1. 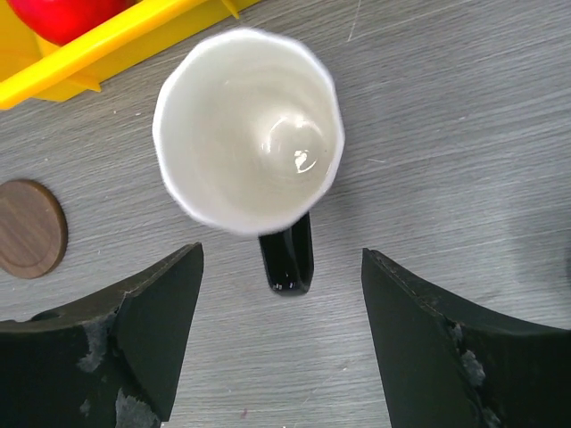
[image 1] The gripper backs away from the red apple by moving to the right.
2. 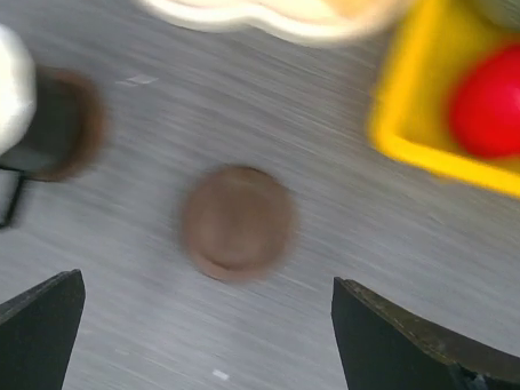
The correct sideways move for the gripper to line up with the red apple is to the right.
